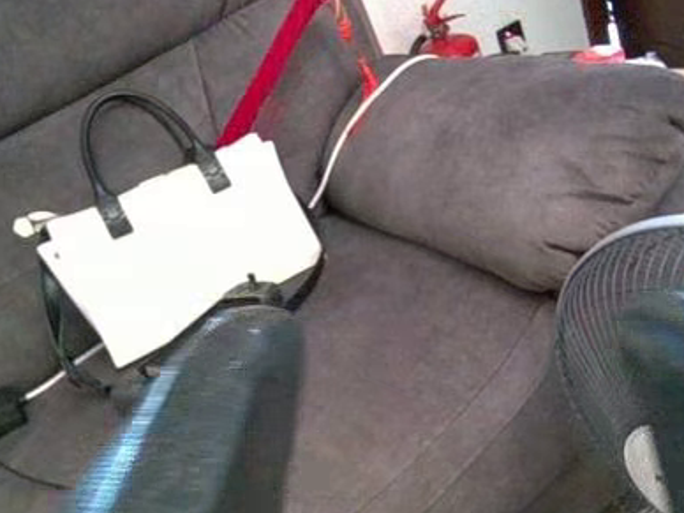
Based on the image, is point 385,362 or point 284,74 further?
point 284,74

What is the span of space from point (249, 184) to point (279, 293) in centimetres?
15.8

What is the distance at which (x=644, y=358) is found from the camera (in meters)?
0.088

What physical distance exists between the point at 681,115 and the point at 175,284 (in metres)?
0.579

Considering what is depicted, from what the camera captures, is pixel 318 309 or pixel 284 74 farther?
pixel 284 74

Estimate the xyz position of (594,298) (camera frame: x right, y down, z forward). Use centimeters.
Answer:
(19.7, 3.3, 53.8)

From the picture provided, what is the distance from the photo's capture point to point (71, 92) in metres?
1.009

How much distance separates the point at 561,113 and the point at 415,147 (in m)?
0.204

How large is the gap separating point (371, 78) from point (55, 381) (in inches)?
22.91

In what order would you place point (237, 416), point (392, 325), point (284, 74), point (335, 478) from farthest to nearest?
point (284, 74) → point (392, 325) → point (335, 478) → point (237, 416)

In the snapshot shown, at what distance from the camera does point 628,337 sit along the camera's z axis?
9.5cm

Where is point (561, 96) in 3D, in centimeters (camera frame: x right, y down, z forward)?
(22.3, -16.3, 71.5)

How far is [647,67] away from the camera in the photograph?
2.308 ft

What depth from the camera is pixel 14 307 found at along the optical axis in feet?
3.069

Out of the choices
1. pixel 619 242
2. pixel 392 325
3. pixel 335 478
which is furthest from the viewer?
pixel 392 325

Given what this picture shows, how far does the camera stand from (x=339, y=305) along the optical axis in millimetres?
791

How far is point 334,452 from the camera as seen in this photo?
0.643 metres

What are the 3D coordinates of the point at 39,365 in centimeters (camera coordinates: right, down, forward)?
(-37.9, 13.9, 94.2)

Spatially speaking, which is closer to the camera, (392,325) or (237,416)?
(237,416)

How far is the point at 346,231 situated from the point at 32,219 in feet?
1.227

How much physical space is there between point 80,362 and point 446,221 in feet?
1.639

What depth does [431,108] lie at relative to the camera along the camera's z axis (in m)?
0.871

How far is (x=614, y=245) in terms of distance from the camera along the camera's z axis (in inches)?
20.62
